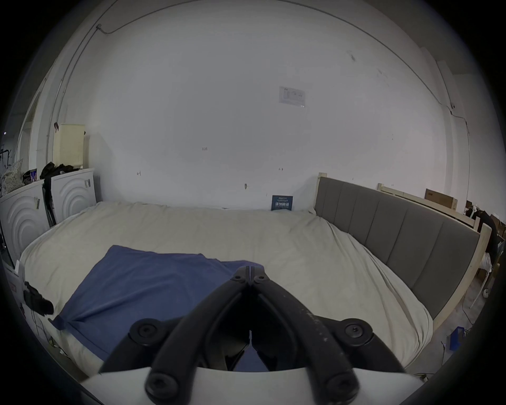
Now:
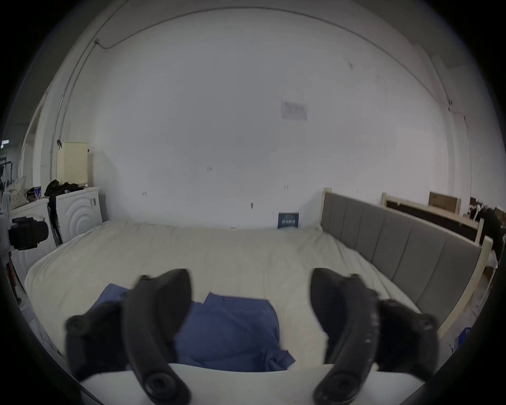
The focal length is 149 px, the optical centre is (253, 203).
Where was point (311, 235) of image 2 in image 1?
[304, 217]
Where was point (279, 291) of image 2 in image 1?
[269, 266]
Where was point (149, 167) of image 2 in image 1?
[145, 146]
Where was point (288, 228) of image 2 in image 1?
[281, 211]
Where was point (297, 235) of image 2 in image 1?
[290, 217]
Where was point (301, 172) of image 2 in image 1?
[297, 156]
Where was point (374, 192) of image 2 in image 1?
[370, 183]
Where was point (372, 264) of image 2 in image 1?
[365, 247]
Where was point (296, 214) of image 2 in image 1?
[290, 197]
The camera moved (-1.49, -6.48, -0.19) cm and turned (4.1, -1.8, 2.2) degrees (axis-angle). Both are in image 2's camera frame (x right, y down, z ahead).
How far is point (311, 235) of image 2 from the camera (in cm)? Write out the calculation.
Match in image 1: (304, 217)
Lens distortion: small
With the camera's turn undone = (304, 217) rotated by (-4.1, 1.8, -2.2) degrees = (310, 226)
Parallax in y = 226 − 235 = -9 px, too small to triangulate
Depth by eye ≈ 98.8 cm
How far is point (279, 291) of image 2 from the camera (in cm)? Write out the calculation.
Match in image 1: (269, 266)
Lens distortion: too large to triangulate
Depth by eye ≈ 49.1 cm
